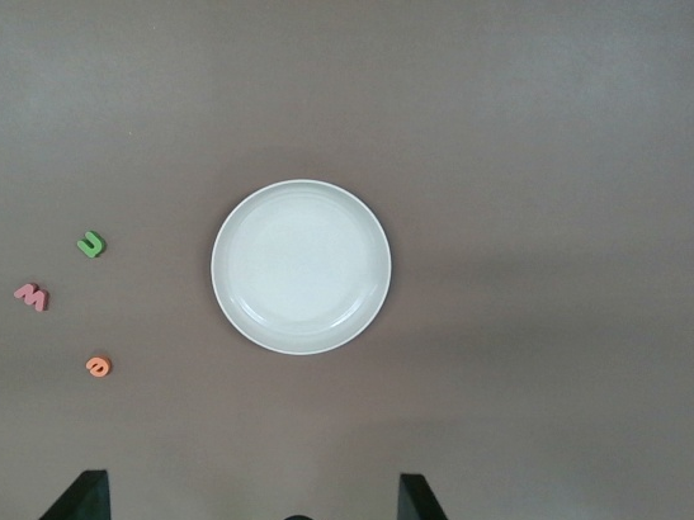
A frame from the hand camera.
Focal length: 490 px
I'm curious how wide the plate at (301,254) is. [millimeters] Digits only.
197

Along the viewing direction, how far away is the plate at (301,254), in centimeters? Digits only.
55.6

